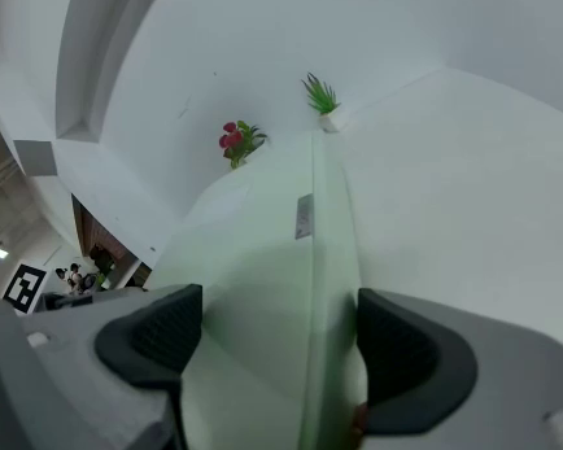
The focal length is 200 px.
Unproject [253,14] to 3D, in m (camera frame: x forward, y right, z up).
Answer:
(0.274, -0.059, 0.445)

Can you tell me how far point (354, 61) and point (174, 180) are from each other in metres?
0.756

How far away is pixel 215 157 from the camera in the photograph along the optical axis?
59.2cm

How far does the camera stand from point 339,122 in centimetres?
37.0

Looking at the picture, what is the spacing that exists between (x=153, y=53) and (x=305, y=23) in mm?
448

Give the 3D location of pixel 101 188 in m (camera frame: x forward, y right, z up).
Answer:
(0.734, -0.868, 0.142)

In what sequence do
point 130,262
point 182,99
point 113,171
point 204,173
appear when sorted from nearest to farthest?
1. point 182,99
2. point 204,173
3. point 113,171
4. point 130,262

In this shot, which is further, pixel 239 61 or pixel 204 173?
pixel 204 173

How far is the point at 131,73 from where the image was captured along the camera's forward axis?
42.8 centimetres

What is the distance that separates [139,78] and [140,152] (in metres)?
0.319

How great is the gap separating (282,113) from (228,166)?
260 mm

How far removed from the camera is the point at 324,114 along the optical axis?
367 millimetres

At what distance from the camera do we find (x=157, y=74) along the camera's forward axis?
0.419 metres

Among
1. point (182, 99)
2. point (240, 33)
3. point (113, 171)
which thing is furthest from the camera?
point (113, 171)

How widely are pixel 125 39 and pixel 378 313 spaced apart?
846 millimetres

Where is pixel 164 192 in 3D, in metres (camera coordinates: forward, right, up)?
(0.817, -0.545, 0.137)

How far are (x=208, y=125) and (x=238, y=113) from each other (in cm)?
11.3

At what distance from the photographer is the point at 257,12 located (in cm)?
26.8

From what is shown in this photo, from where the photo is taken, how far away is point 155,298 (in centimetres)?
7.0

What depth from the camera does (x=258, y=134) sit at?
17.53 inches

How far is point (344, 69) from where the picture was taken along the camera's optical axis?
323mm

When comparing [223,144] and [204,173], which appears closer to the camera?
[223,144]

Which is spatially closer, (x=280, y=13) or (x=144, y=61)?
(x=280, y=13)
